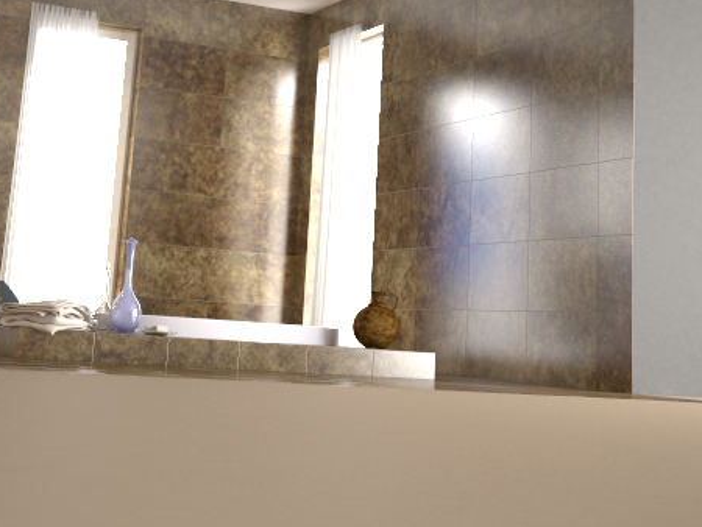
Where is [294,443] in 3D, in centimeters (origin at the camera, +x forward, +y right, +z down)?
(217, -9, 27)

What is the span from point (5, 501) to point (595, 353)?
18.1 ft

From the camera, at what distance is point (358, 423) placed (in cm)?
280

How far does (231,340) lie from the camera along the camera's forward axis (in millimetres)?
6144

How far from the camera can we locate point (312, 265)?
9.64 m

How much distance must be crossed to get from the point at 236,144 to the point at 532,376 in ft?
11.1

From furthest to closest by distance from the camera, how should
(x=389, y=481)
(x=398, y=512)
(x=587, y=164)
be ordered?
1. (x=587, y=164)
2. (x=389, y=481)
3. (x=398, y=512)

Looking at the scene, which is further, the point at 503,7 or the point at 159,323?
the point at 503,7

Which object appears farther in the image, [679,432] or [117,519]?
[679,432]

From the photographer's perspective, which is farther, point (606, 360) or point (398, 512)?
point (606, 360)

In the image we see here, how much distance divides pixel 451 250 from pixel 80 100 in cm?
290

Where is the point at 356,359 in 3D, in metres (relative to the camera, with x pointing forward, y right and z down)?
(6.42, 0.02, 0.42)

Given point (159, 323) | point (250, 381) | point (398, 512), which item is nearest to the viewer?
point (398, 512)

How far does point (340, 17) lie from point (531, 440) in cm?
710

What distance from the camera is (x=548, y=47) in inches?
278

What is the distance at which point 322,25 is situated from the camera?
9.68 meters

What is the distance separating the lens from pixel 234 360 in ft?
20.2

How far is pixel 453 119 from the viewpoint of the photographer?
7912 millimetres

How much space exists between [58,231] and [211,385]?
16.7 ft

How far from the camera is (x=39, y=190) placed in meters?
8.93

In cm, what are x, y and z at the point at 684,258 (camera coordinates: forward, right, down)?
(651, 156, -4)

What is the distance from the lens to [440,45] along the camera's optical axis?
26.6ft

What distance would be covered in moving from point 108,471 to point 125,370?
351 centimetres
